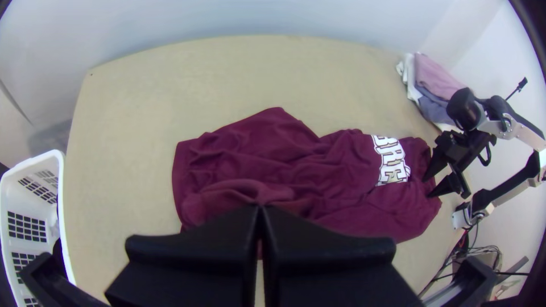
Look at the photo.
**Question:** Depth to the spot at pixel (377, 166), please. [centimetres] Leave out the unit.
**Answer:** 32.4

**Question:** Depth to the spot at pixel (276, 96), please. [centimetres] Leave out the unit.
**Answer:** 38.1

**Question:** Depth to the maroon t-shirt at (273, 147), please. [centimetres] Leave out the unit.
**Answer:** 29.0

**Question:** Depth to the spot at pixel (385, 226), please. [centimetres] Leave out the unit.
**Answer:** 28.8

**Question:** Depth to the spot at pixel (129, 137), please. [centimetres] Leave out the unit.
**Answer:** 29.7

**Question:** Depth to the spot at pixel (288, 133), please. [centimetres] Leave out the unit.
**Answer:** 31.2

